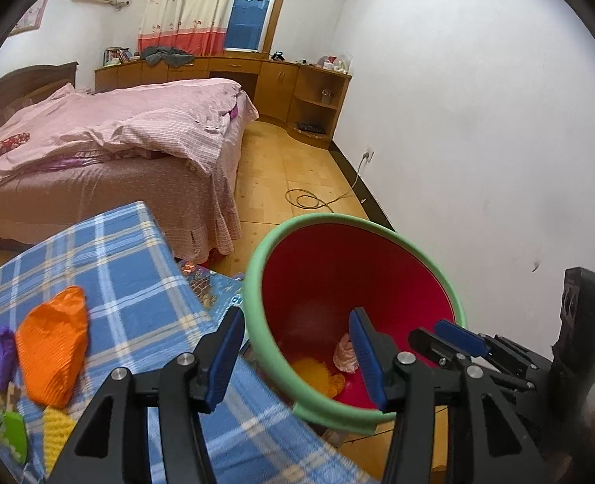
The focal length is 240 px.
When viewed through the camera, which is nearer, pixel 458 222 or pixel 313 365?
pixel 313 365

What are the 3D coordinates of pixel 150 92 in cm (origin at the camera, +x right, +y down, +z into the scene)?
(-101.0, -104.0, 120.2)

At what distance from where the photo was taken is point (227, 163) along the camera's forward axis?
75.9 centimetres

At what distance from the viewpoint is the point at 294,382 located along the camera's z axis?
0.509ft

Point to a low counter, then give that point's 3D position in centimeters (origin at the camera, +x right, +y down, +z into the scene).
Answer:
[138, 265], at (-16.9, 2.4, 21.5)

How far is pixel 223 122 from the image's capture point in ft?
2.787

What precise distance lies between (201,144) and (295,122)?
6.882 feet

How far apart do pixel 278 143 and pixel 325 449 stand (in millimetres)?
2312

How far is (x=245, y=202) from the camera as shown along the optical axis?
132.3cm

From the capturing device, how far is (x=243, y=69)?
7.368 feet

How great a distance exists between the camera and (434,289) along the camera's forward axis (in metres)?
0.273

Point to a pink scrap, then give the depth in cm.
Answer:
(346, 356), 38.4 cm

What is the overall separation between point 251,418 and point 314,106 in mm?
2652

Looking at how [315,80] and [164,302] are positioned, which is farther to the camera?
[315,80]

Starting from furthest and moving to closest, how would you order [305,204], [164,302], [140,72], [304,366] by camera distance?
[140,72] > [305,204] > [304,366] > [164,302]

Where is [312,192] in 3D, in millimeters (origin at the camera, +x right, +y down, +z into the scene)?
(96, -324, 1566)

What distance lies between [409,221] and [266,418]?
3.729 ft

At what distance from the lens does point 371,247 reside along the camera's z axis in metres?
0.322

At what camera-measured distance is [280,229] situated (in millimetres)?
247

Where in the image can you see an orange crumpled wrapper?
[53, 344]
